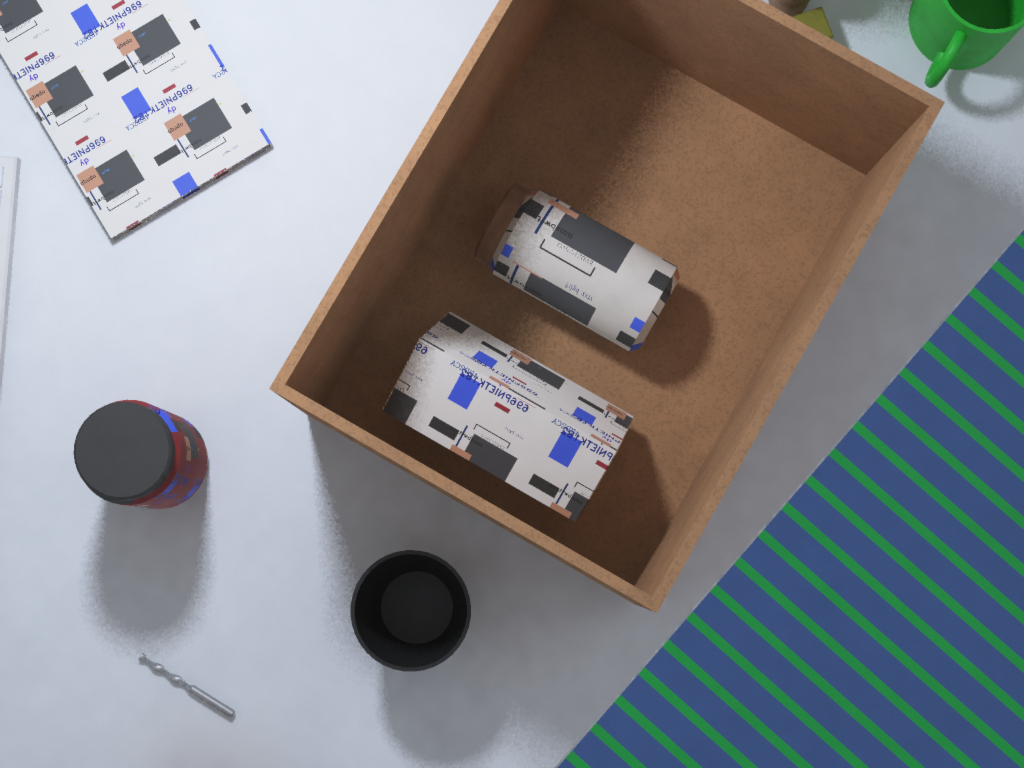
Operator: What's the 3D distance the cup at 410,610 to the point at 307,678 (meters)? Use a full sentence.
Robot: A straight line from the cup at 410,610 to the point at 307,678 would be 0.10 metres long.
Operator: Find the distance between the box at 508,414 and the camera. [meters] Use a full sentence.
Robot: As far as I can tell, the box at 508,414 is 1.29 metres from the camera.
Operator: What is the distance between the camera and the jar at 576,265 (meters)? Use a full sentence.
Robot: The z-distance from the camera to the jar at 576,265 is 1.33 metres.
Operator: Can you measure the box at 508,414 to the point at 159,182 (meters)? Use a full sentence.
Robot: Between the box at 508,414 and the point at 159,182, the distance is 0.35 metres.
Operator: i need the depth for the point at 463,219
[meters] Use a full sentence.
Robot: Seen from the camera, the point at 463,219 lies at a depth of 1.41 metres.
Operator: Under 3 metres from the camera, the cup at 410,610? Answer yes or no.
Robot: yes
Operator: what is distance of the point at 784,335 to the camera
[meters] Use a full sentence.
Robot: The depth of the point at 784,335 is 1.31 metres.
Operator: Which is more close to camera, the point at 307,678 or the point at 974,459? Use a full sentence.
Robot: In this photo, of the point at 307,678 and the point at 974,459, the one closer to the camera is the point at 307,678.
